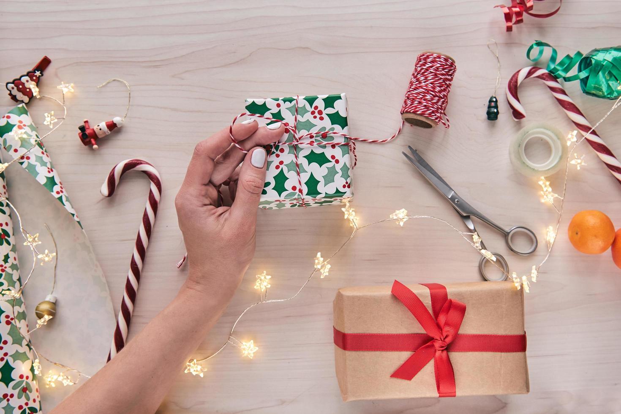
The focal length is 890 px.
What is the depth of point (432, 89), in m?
0.936
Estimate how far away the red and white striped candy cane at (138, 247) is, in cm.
97.5
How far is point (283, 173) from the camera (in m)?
0.912
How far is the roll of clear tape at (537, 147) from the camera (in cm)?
95.7
